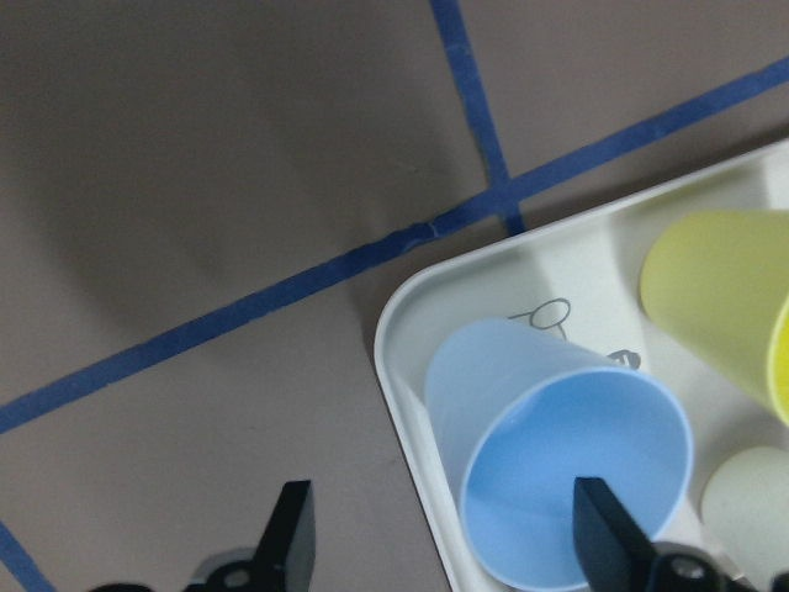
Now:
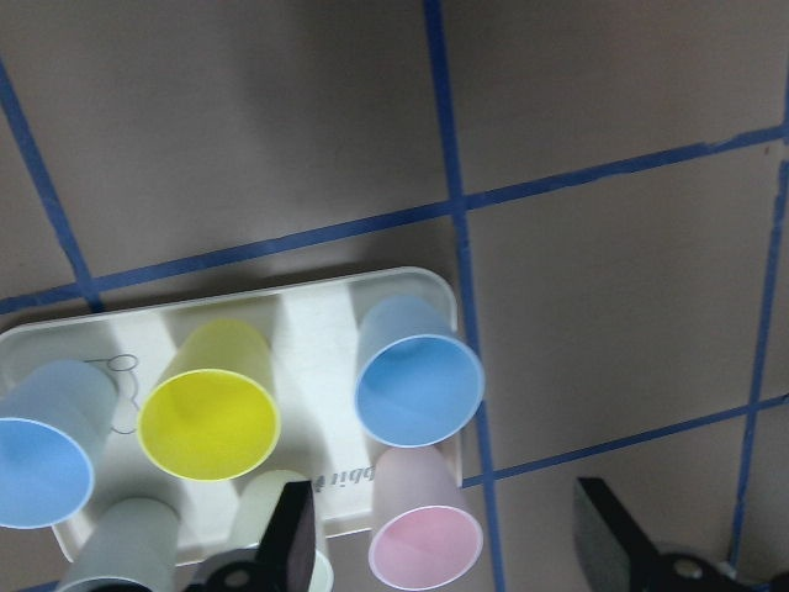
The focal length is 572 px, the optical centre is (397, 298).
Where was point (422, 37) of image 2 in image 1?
out of view
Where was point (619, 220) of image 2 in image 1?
out of view
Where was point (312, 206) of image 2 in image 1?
out of view
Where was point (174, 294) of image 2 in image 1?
[619, 187]
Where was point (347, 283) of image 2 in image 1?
out of view
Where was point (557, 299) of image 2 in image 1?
out of view
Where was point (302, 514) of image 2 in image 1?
on the gripper
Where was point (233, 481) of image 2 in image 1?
[686, 484]
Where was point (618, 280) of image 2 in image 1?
out of view
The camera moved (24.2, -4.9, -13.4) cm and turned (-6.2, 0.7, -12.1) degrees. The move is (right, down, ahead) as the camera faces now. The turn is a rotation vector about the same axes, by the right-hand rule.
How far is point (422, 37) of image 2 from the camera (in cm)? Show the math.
Same point in image 1: out of view, so can't triangulate
Estimated depth ≈ 32.8 cm
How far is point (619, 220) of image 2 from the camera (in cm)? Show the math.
Same point in image 1: out of view, so can't triangulate
Estimated depth ≈ 39.9 cm
